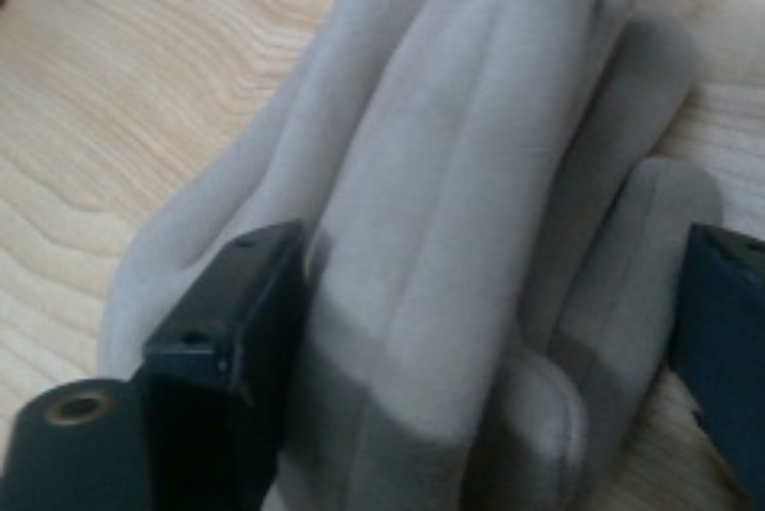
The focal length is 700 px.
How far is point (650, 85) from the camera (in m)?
0.101
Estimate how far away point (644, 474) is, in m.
0.103
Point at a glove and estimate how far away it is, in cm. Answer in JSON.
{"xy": [461, 126], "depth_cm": 7.7}
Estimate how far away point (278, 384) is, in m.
0.079
